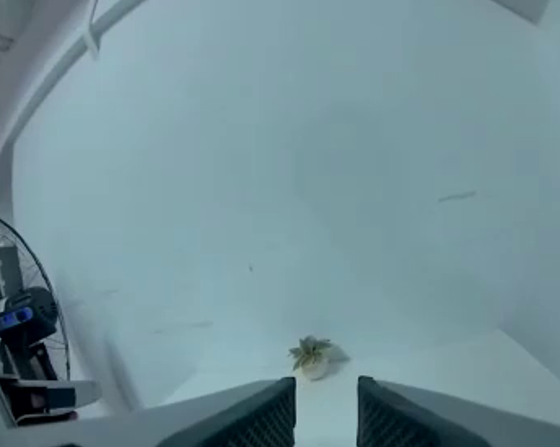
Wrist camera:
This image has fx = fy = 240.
**The spot at pixel (166,264) or the spot at pixel (443,262): which one is farther away from the camera?**
The spot at pixel (166,264) is more distant.

**Work out how far the spot at pixel (160,85) is from the camera's viewpoint. (in centimeters) Round it.**
Somewhere near 67 cm.

**What's the spatial distance between the spot at pixel (264,57) and the spot at pixel (160,85) (centimeters)? Round it.**
Close to 32 cm.

**Quick one: the spot at pixel (476,114) nearer the lens than the spot at pixel (264,57)? Yes or no?**
yes

